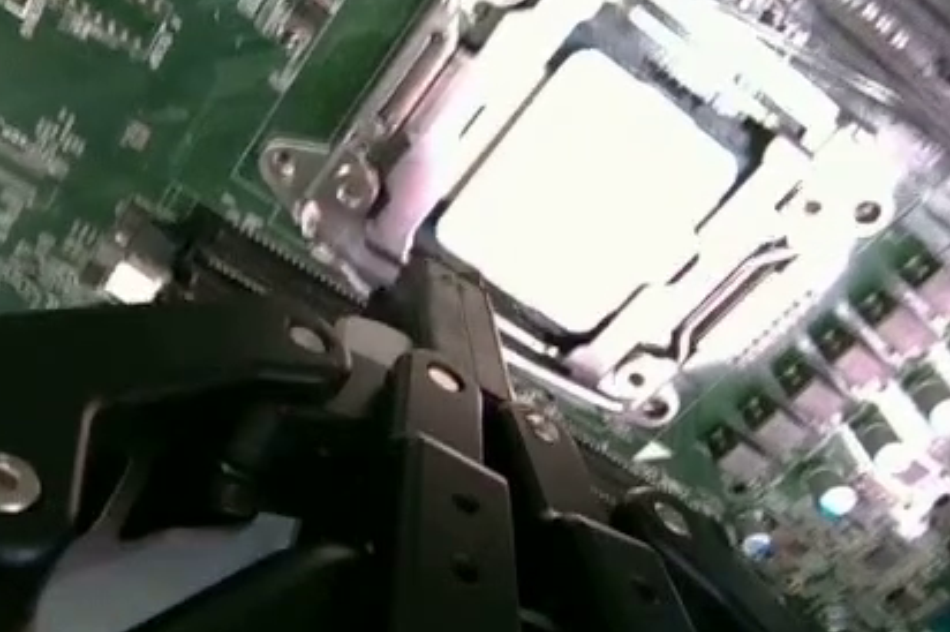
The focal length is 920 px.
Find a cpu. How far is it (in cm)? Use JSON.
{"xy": [589, 176], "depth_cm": 16.2}
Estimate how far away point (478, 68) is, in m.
0.154
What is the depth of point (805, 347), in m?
0.188
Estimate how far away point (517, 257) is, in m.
0.171
